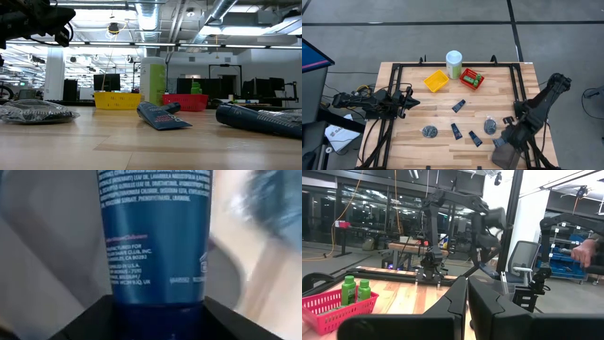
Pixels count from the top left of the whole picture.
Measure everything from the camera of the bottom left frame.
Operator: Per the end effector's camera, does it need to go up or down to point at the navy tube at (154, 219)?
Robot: Up, toward the navy tube at (154, 219).
